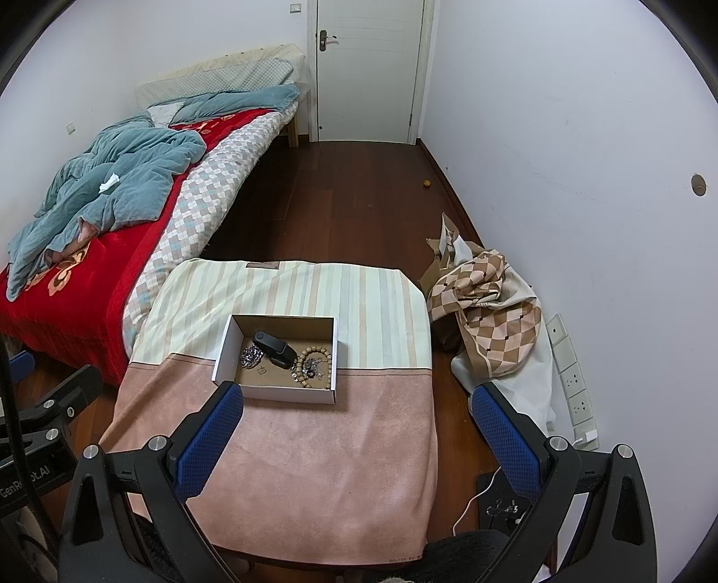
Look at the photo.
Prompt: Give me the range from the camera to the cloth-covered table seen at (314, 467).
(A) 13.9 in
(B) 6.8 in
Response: (A) 13.9 in

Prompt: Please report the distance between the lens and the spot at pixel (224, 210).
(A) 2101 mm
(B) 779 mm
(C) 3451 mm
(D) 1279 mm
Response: (B) 779 mm

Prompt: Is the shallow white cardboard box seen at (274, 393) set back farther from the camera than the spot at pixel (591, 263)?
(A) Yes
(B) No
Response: (B) No

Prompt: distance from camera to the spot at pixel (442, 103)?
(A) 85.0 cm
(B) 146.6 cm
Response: (B) 146.6 cm

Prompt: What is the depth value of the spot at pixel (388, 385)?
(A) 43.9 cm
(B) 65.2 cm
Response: (A) 43.9 cm

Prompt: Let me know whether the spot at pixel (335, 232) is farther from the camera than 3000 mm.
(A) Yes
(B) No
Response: (B) No

